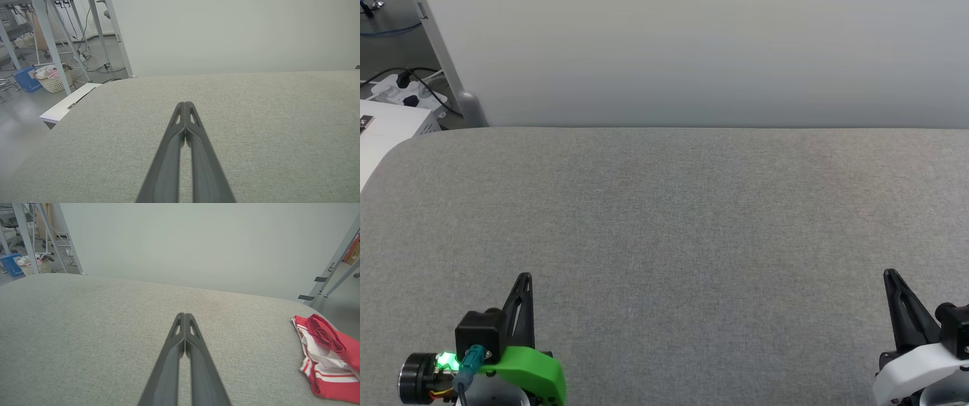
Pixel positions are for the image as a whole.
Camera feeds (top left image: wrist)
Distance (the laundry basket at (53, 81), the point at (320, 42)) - 180.0 centimeters.
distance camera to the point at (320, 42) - 57.1 centimeters.
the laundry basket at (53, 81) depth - 113.5 centimeters.
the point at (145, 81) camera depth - 46.3 centimeters.
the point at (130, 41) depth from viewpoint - 65.6 centimeters.
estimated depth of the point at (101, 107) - 36.5 centimeters.
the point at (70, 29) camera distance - 219.0 centimeters.
